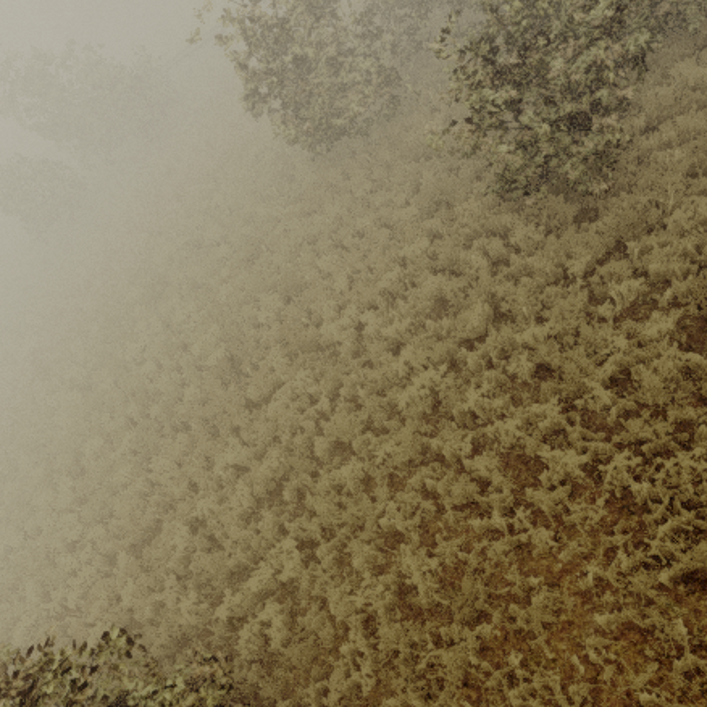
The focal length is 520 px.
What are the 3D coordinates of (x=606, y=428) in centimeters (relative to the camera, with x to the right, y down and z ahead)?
(358, 111, 767)

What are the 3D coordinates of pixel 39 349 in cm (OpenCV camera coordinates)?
(-1188, -13, 1866)

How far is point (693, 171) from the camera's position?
9.85 meters

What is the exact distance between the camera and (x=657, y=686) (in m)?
5.58

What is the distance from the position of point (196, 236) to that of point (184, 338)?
518 cm

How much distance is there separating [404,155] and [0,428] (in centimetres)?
1570

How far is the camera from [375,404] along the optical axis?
9.64 meters

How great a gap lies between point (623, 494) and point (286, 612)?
5245 mm

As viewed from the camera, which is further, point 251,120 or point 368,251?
point 251,120

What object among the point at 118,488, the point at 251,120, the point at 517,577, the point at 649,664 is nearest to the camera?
the point at 649,664

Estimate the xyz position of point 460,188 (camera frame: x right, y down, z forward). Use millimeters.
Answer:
(2418, -3738, 12716)

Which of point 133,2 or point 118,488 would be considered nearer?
point 118,488

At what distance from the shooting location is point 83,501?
40.5 feet

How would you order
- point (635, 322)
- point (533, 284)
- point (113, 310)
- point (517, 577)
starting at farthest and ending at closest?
point (113, 310), point (533, 284), point (635, 322), point (517, 577)

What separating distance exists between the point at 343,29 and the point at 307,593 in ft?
40.8

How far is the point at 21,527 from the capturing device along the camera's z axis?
1258 centimetres

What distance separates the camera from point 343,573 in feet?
25.7

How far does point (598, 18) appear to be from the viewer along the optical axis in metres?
7.97

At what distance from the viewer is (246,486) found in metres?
9.69

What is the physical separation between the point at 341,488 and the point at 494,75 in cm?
688

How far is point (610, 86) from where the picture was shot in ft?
29.3

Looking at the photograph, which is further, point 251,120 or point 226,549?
point 251,120

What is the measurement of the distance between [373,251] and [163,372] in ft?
21.3
